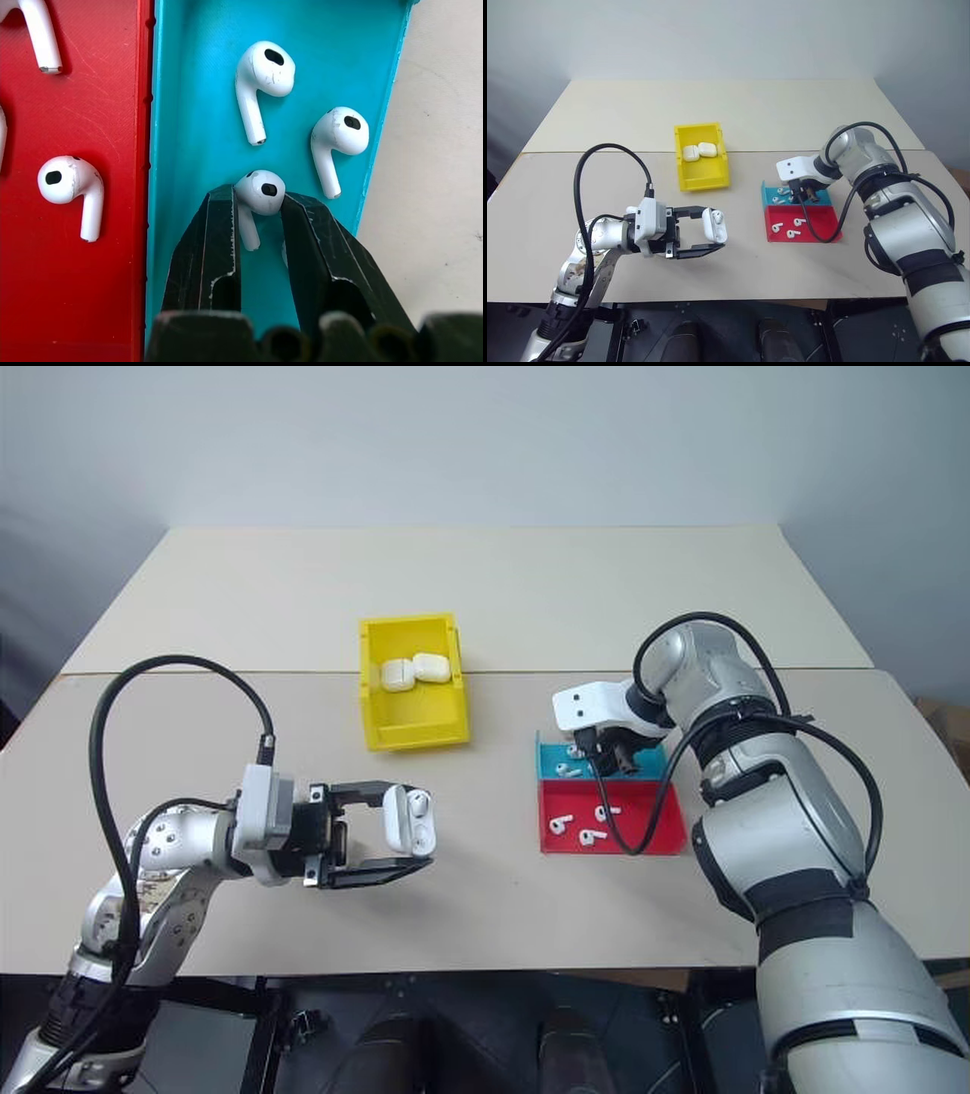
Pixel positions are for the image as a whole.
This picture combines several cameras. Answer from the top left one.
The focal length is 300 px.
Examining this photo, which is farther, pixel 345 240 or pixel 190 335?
pixel 345 240

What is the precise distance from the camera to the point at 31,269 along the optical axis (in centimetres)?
10.6

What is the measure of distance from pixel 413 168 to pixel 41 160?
0.431 feet

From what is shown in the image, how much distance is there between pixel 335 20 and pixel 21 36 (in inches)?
3.71

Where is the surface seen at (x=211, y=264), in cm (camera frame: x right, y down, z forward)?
(-0.5, 1.8, 6.2)

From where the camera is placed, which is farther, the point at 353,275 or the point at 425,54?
the point at 425,54

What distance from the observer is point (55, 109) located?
0.093 metres

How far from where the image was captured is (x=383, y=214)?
0.116m

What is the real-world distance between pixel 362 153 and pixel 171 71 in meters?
0.070

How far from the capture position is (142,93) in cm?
7.6

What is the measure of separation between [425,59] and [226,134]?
74 mm

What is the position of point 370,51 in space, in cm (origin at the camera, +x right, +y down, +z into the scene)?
(4.2, -4.2, 9.4)

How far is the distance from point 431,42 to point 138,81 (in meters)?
0.098

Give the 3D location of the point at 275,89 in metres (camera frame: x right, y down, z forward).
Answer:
(0.011, -0.027, 0.089)

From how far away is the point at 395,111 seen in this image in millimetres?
106

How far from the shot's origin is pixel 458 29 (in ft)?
0.331

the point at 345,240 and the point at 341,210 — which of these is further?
the point at 341,210

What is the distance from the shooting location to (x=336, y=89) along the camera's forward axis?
9.7 cm

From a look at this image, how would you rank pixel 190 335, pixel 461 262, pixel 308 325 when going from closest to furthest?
pixel 190 335 < pixel 308 325 < pixel 461 262

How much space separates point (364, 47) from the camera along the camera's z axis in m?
0.094

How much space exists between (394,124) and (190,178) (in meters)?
0.076

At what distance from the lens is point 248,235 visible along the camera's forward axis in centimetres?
10.4

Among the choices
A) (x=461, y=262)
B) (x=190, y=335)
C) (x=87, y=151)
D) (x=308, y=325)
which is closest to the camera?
(x=190, y=335)
